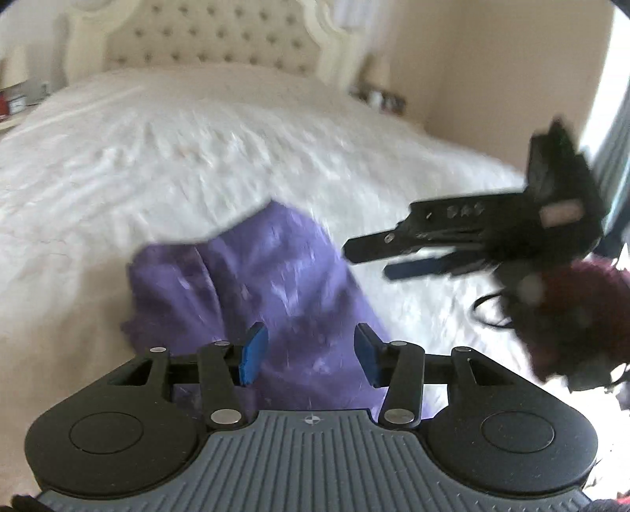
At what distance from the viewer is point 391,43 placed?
58.52 inches

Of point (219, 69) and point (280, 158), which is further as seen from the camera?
point (219, 69)

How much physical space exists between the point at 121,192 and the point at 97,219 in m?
0.085

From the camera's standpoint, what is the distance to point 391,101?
69.01 inches

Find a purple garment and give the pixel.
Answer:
(267, 284)

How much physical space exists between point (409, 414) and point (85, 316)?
32.2cm

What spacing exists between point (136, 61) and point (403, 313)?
1799 millimetres

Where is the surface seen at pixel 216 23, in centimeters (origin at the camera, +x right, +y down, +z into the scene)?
(-54.2, -134.4, 113.8)

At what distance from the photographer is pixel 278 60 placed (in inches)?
56.26

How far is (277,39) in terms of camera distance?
4.347 ft

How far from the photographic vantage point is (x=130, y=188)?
422 millimetres

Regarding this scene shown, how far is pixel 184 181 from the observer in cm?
48.4

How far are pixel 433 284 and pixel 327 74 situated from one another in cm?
172.8

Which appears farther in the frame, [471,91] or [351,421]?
[471,91]

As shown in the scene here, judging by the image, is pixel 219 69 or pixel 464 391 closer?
pixel 464 391

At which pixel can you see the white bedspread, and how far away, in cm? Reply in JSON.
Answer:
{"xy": [157, 157], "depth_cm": 52.0}

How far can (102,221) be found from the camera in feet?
1.128

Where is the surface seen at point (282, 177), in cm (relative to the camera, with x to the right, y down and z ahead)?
(-6.6, -18.1, 58.3)

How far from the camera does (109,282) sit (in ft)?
0.924

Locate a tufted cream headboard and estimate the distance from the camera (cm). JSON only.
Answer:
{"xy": [212, 35], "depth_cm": 118.6}
